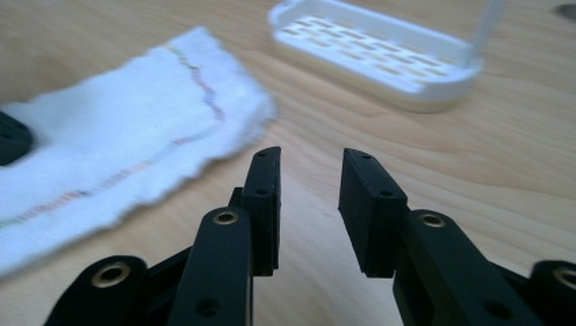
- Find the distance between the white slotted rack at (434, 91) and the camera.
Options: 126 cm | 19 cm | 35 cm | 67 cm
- 19 cm
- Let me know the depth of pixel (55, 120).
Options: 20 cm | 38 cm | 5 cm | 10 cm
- 20 cm
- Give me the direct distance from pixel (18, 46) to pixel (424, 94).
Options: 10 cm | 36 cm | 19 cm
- 36 cm
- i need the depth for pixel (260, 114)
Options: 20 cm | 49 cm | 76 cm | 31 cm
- 20 cm
